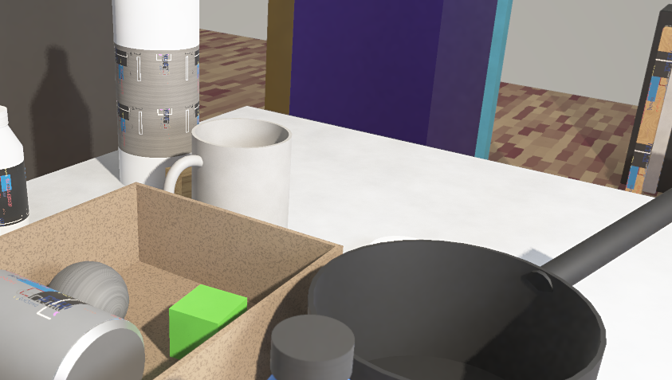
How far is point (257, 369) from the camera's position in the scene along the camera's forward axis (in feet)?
1.493

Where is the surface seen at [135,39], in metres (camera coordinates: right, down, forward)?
(-0.201, -0.151, 0.728)

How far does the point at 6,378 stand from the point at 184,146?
41.3 cm

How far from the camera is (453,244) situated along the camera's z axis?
49.8 cm

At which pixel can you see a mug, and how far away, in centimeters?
(240, 169), 63.3 centimeters

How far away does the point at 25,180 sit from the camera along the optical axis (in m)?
0.663

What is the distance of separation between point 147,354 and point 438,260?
21.3 centimetres

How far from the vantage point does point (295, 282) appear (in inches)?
18.61

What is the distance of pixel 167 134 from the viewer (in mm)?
767

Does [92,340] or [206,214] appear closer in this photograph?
[92,340]

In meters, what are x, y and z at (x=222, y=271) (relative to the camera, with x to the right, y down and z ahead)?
(-0.092, 0.066, 0.588)

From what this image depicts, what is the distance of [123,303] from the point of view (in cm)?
50.8

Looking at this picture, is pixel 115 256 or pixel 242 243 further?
pixel 115 256

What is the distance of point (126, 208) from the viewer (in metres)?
0.604

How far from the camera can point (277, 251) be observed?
55.3 cm

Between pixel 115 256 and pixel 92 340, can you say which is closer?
pixel 92 340

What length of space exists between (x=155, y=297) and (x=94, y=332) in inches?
6.96

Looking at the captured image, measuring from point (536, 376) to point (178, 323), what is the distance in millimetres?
242

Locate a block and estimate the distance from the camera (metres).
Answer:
(202, 318), 0.478 metres
